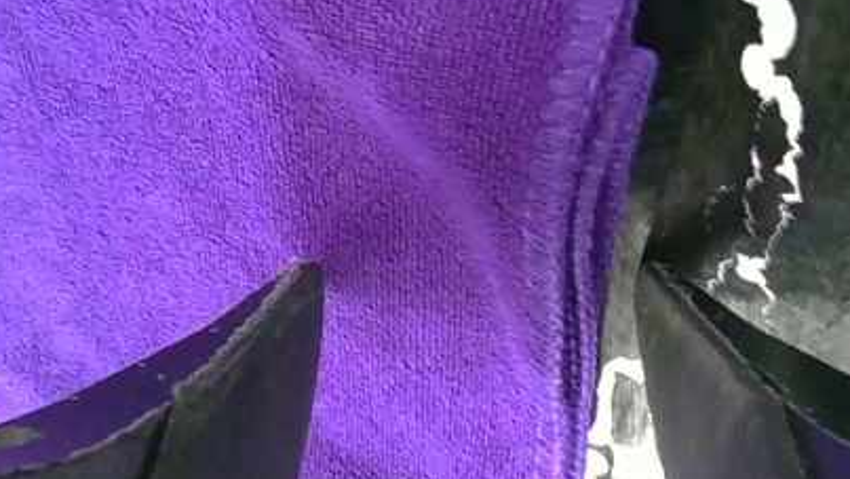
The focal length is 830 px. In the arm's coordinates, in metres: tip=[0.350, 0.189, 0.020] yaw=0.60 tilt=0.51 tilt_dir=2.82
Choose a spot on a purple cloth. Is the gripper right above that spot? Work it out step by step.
Purple cloth: at (121, 83)
Going straight down, the gripper lands at: (477, 285)
Offset right in the image ≈ -0.064 m
Offset up in the image ≈ 0.034 m
Image right, in the arm's axes = (cos(yaw), sin(yaw)) = (cos(0.60), sin(0.60)) = (0.825, 0.565)
Image up, in the arm's axes = (-sin(yaw), cos(yaw)) = (-0.565, 0.825)
Move = offset right × image right + offset up × image up = -0.064 × (0.825, 0.565) + 0.034 × (-0.565, 0.825) = (-0.072, -0.008) m
Goal = tip + move = (0.350, 0.189) + (-0.072, -0.008) = (0.278, 0.181) m
Length of the move = √((-0.072)² + (-0.008)²) = 0.072 m
Lined up (within 0.02 m)? 0.072 ≥ 0.02, so no
